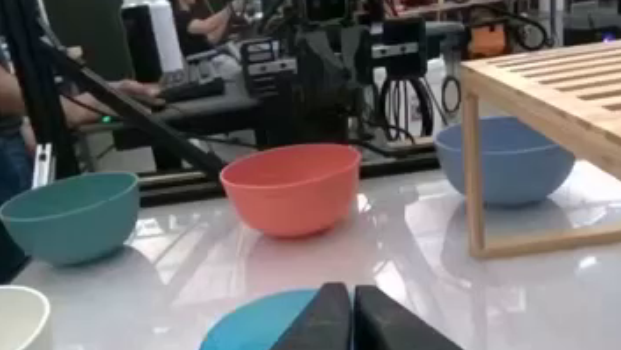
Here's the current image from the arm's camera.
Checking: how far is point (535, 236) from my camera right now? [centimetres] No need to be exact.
about 52 centimetres
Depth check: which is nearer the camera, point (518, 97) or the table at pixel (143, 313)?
point (518, 97)
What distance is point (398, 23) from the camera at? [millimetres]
about 589 millimetres
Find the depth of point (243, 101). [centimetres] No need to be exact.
about 123 centimetres
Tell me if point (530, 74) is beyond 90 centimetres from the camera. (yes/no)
no
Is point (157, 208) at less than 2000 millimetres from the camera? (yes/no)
yes
